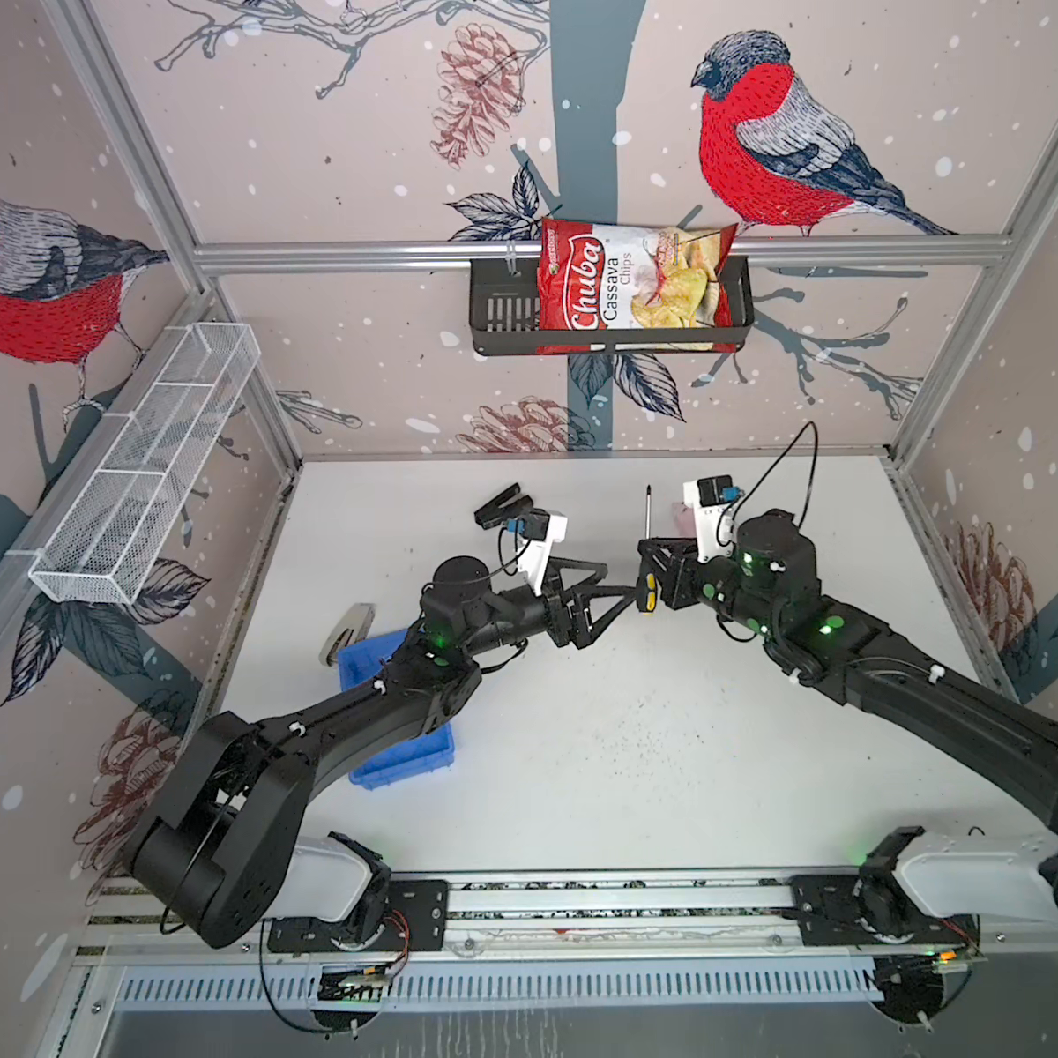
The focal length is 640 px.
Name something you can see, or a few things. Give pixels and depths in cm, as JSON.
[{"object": "red cassava chips bag", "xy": [592, 277], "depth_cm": 89.3}, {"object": "aluminium front rail", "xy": [759, 917], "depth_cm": 75.9}]
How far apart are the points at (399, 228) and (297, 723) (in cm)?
72.3
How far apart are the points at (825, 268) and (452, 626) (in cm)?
80.6
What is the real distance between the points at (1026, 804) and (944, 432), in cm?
87.8
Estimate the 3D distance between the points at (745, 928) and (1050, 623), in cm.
59.4
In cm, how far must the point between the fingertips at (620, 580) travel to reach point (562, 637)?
10.7
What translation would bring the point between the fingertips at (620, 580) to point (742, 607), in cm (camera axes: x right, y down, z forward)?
11.6, 1.6, -10.1
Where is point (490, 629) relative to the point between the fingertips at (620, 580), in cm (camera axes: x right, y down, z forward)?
-14.4, 4.5, -6.6
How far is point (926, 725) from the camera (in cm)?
51.5
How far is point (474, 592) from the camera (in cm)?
62.5
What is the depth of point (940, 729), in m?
0.505
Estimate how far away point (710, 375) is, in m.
1.164
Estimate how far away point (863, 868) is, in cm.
68.3
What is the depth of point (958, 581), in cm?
110.2
